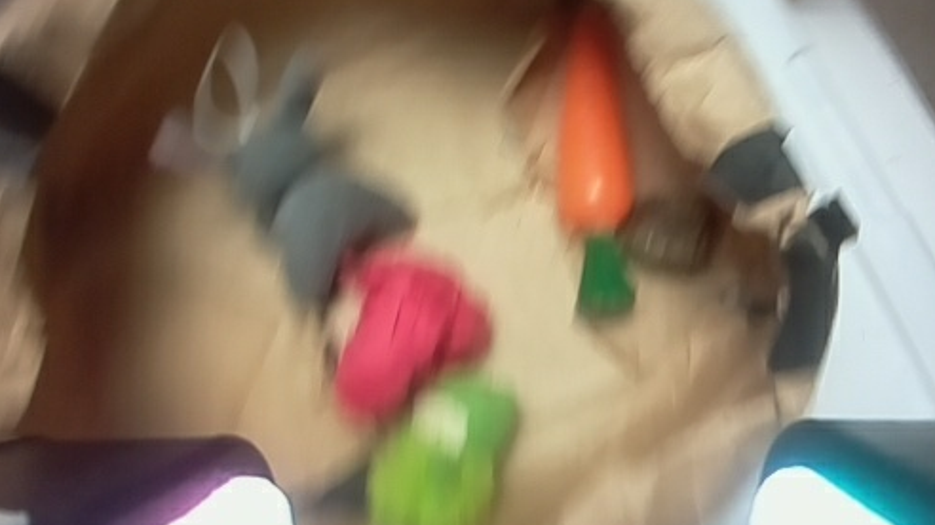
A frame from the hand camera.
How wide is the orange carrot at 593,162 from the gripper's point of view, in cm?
2.5cm
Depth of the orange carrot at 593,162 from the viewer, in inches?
9.7in
